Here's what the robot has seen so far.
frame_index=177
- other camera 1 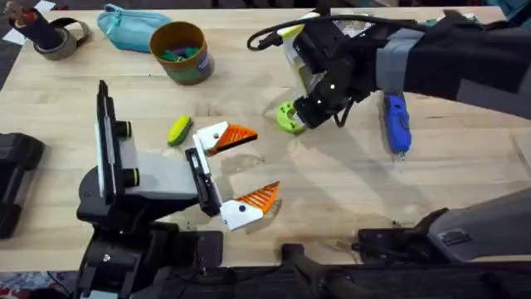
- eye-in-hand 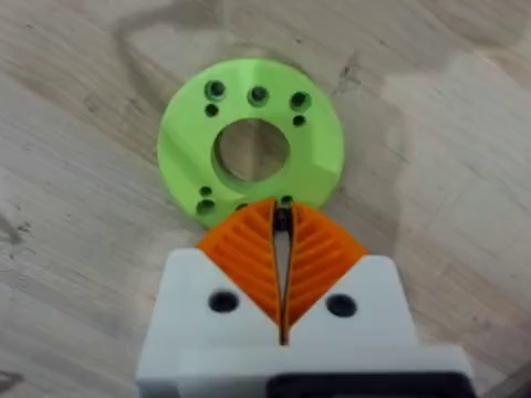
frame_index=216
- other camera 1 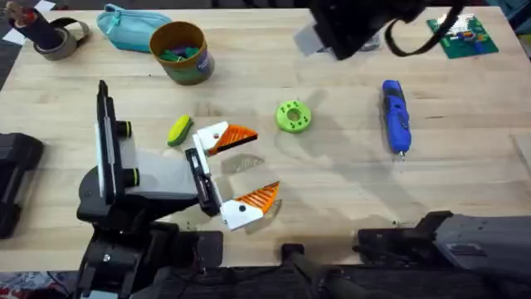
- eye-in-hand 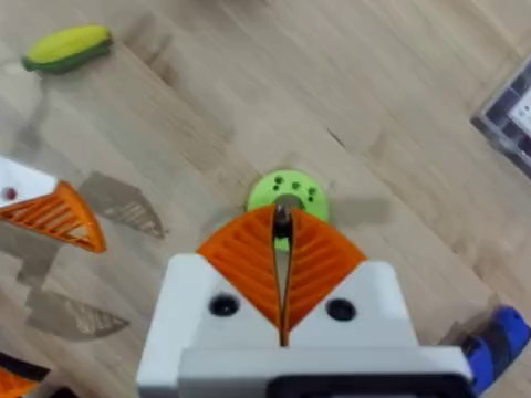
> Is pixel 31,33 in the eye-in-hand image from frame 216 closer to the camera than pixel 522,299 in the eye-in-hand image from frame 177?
no
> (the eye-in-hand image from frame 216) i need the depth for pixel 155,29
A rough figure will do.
approx. 45 cm
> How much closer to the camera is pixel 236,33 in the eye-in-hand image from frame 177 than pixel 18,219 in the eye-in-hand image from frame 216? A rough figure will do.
9 cm
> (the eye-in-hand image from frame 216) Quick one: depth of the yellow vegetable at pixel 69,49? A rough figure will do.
approx. 42 cm
